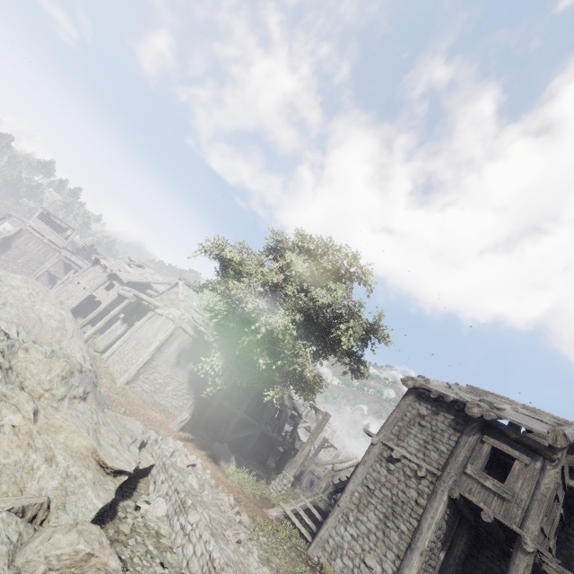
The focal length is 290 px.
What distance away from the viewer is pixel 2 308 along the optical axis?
12719 mm

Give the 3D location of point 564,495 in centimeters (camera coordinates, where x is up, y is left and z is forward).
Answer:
(-770, -1025, 1060)

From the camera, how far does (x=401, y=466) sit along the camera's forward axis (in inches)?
428

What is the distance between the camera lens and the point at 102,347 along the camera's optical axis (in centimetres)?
2286

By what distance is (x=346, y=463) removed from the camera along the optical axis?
108ft

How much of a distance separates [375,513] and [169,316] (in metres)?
16.7

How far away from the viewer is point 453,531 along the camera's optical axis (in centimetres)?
1030

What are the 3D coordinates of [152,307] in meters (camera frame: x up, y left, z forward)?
(-1.71, 11.46, 24.38)

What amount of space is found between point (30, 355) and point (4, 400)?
2022 mm

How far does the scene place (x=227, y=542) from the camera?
23.6ft

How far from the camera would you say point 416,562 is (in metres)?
8.76

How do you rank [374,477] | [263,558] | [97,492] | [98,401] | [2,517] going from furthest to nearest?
[374,477], [98,401], [263,558], [97,492], [2,517]

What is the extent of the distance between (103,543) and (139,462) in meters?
3.32

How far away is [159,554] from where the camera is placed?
632 cm

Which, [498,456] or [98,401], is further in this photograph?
[498,456]

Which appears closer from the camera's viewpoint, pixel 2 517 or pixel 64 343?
pixel 2 517

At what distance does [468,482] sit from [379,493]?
9.89 ft

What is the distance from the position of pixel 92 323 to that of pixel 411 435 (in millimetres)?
32782

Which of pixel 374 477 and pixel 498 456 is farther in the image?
pixel 498 456

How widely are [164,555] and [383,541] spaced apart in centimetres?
717

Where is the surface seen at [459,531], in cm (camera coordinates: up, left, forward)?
(-951, -672, 1117)

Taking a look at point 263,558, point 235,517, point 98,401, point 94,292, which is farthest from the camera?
point 94,292

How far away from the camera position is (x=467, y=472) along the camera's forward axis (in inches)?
388
